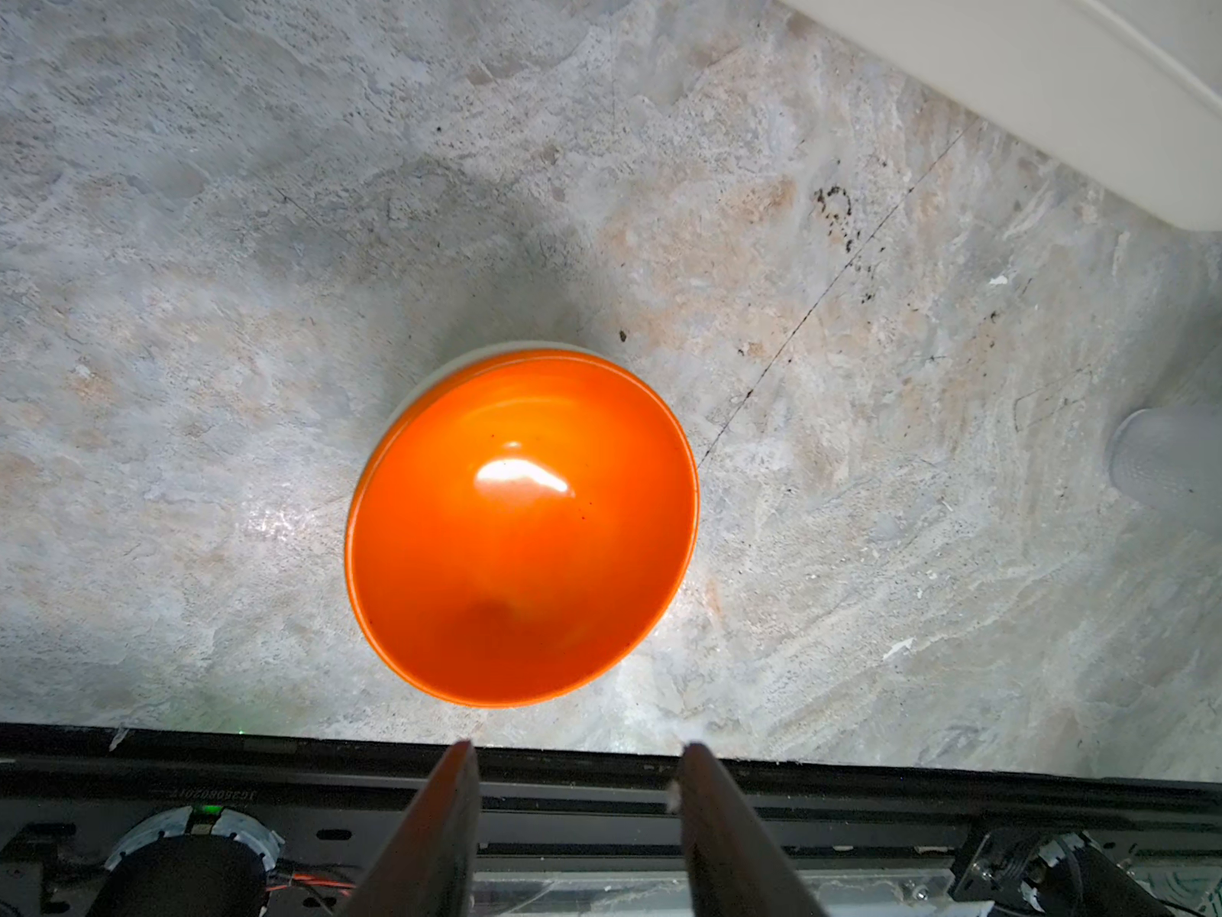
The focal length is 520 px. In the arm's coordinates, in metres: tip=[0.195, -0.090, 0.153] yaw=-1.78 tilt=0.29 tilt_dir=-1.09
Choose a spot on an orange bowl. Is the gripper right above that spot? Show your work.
Orange bowl: at (524, 513)
Where the gripper would land: (509, 547)
Gap right in the picture: about 0.006 m
Gap up in the picture: about 0.010 m
Picture right, in the arm's axes = (cos(yaw), sin(yaw)) = (cos(-1.78), sin(-1.78)) = (-0.208, -0.978)
Picture up, in the arm's axes = (-sin(yaw), cos(yaw)) = (0.978, -0.208)
Move = gap right * picture right + gap up * picture up = 0.006 * (-0.208, -0.978) + 0.010 * (0.978, -0.208) = (0.009, -0.008) m
New position = tip + move = (0.195, -0.090) + (0.009, -0.008) = (0.204, -0.098) m
Length of the move = sqrt(0.009^2 + (-0.008)^2) = 0.012 m
Lined up (within 0.02 m)? 0.012 < 0.02, so yes
